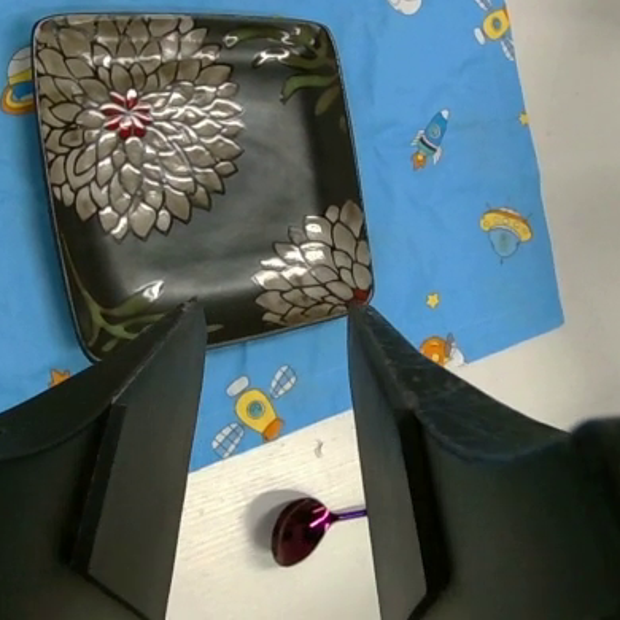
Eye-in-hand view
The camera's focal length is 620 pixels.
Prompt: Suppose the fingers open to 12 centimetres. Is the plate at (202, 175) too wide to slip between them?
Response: yes

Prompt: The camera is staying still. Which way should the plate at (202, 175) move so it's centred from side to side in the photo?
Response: right

